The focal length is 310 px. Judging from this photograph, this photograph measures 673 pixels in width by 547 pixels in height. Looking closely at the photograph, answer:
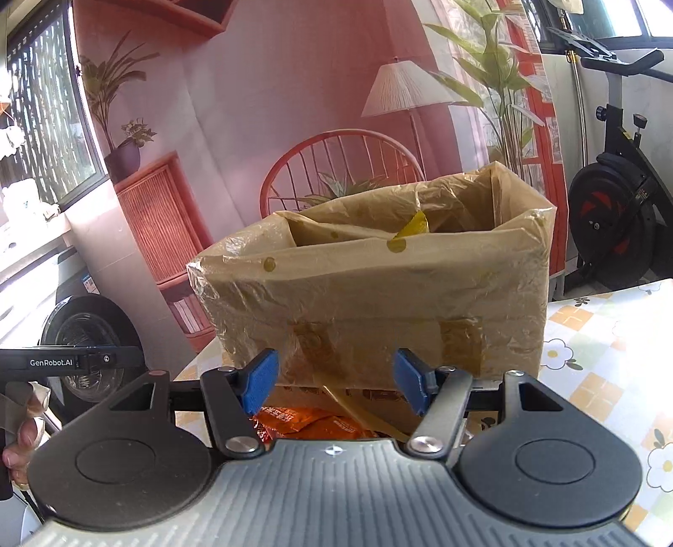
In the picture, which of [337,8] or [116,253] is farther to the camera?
[116,253]

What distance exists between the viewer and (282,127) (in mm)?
630

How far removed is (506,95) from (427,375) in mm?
866

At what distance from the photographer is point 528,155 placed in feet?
2.342

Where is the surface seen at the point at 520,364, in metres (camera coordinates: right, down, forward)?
(0.127, 0.059, 0.181)

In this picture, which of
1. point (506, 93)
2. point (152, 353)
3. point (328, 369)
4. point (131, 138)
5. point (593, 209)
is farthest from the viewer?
point (152, 353)

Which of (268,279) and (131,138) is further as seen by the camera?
(131,138)

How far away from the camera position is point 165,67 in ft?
1.721

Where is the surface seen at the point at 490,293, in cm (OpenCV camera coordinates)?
(9.1, 0.9, 16.6)

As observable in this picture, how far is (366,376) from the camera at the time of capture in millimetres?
236

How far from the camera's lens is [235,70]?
1.839 feet

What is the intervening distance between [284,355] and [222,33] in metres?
0.699

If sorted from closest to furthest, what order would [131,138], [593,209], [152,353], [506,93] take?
[131,138] → [506,93] → [593,209] → [152,353]

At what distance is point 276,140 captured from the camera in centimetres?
63.9

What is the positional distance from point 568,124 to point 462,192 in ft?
3.976

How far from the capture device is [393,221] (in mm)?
370

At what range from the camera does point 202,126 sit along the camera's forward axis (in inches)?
23.68

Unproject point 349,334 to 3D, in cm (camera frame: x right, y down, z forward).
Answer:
(1.1, 4.1, 22.2)

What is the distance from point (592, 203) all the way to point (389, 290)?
1.187 m

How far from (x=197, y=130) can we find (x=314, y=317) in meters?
0.596

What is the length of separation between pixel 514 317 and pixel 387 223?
23.1cm

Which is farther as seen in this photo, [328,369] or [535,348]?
[328,369]

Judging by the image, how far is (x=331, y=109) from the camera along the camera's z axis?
625 millimetres
